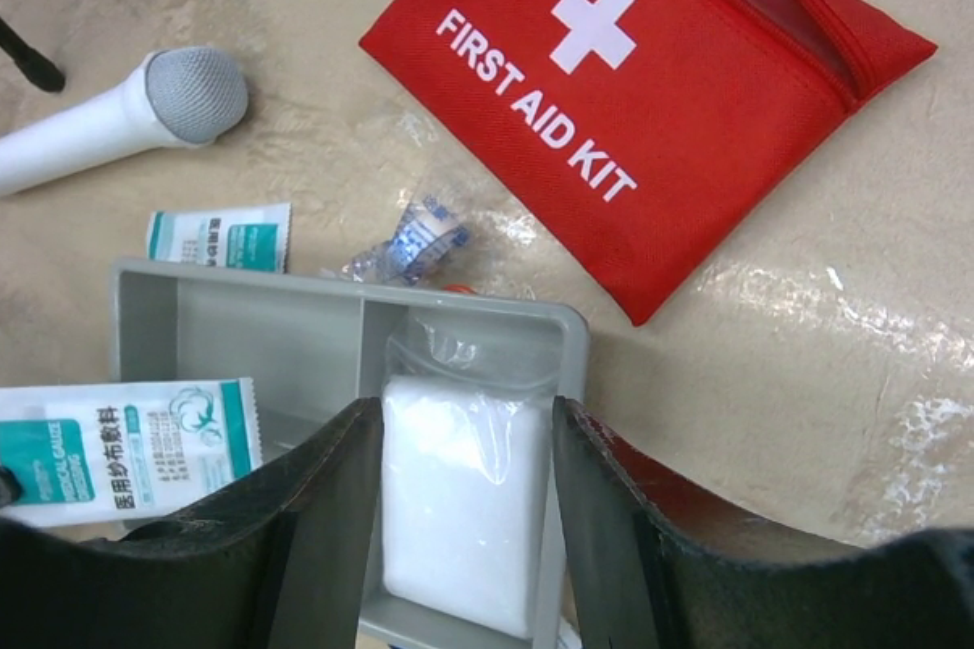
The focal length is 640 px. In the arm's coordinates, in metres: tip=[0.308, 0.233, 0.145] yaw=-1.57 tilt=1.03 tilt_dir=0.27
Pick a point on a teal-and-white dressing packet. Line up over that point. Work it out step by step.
Teal-and-white dressing packet: at (118, 448)
Where the gripper would land: (592, 406)
Error right in the picture ≈ -0.158 m
Error up in the picture ≈ -0.017 m
Picture right, in the arm's axes = (cos(yaw), sin(yaw)) = (cos(-1.57), sin(-1.57)) = (0.001, -1.000)
Picture up, in the arm's axes = (-sin(yaw), cos(yaw)) = (1.000, 0.001)
Move = error right * picture right + error up * picture up = -0.158 * (0.001, -1.000) + (-0.017) * (1.000, 0.001) = (-0.017, 0.158) m
New position = tip + move = (0.308, 0.233) + (-0.017, 0.158) = (0.291, 0.391) m
Length of the move = sqrt((-0.017)^2 + 0.158^2) = 0.159 m
Lined up before moving (within 0.02 m)? 0.159 >= 0.02, so no
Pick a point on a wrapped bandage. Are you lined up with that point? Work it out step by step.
Wrapped bandage: at (417, 242)
Where the gripper would land: (592, 406)
Error right in the picture ≈ -0.065 m
Error up in the picture ≈ 0.068 m
Picture right, in the arm's axes = (cos(yaw), sin(yaw)) = (cos(-1.57), sin(-1.57)) = (0.001, -1.000)
Picture up, in the arm's axes = (-sin(yaw), cos(yaw)) = (1.000, 0.001)
Move = error right * picture right + error up * picture up = -0.065 * (0.001, -1.000) + 0.068 * (1.000, 0.001) = (0.068, 0.065) m
New position = tip + move = (0.308, 0.233) + (0.068, 0.065) = (0.376, 0.298) m
Length of the move = sqrt(0.068^2 + 0.065^2) = 0.094 m
Lined up (within 0.02 m)? 0.094 >= 0.02, so no
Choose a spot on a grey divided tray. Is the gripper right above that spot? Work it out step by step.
Grey divided tray: at (579, 343)
Where the gripper would land: (592, 406)
Error right in the picture ≈ 0.010 m (measured in the arm's xy plane; from this camera angle, the point appears left of the landing spot)
Error up in the picture ≈ 0.021 m
Picture right, in the arm's axes = (cos(yaw), sin(yaw)) = (cos(-1.57), sin(-1.57)) = (0.001, -1.000)
Picture up, in the arm's axes = (-sin(yaw), cos(yaw)) = (1.000, 0.001)
Move = error right * picture right + error up * picture up = 0.010 * (0.001, -1.000) + 0.021 * (1.000, 0.001) = (0.021, -0.010) m
New position = tip + move = (0.308, 0.233) + (0.021, -0.010) = (0.329, 0.223) m
Length of the move = sqrt(0.021^2 + (-0.010)^2) = 0.023 m
Lined up (within 0.02 m)? 0.023 >= 0.02, so no
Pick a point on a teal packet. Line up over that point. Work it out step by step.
Teal packet: at (218, 236)
Where the gripper would land: (592, 406)
Error right in the picture ≈ -0.199 m
Error up in the picture ≈ 0.089 m
Picture right, in the arm's axes = (cos(yaw), sin(yaw)) = (cos(-1.57), sin(-1.57)) = (0.001, -1.000)
Picture up, in the arm's axes = (-sin(yaw), cos(yaw)) = (1.000, 0.001)
Move = error right * picture right + error up * picture up = -0.199 * (0.001, -1.000) + 0.089 * (1.000, 0.001) = (0.089, 0.199) m
New position = tip + move = (0.308, 0.233) + (0.089, 0.199) = (0.397, 0.432) m
Length of the move = sqrt(0.089^2 + 0.199^2) = 0.218 m
Lined up before moving (within 0.02 m)? 0.218 >= 0.02, so no
